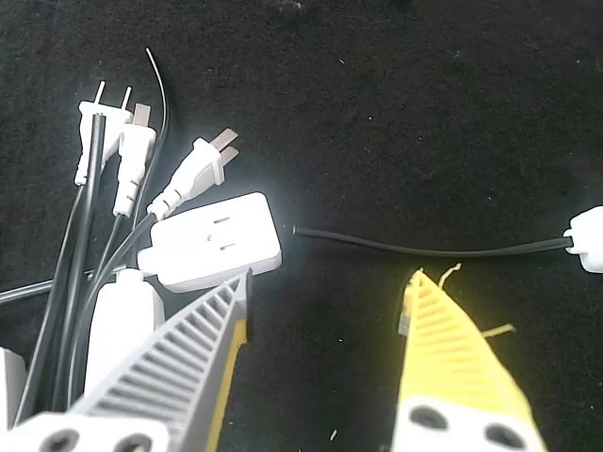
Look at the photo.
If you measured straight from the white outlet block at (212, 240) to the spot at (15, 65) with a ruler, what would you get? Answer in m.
0.157 meters
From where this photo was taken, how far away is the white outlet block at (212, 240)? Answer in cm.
17.3 centimeters
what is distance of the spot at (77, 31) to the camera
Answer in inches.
9.5 inches
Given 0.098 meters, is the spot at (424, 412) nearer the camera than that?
yes
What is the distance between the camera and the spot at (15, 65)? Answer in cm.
22.9 centimeters
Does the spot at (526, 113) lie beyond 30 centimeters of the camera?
no
